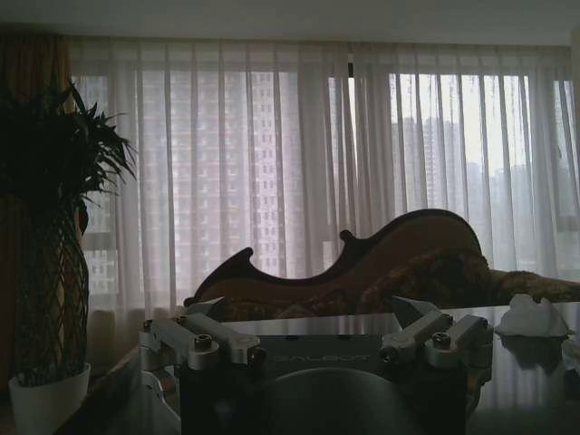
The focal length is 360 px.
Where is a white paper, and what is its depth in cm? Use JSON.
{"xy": [530, 317], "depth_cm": 56.6}
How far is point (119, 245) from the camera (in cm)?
242.6
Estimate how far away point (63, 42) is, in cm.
230.5
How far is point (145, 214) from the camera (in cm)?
243.9
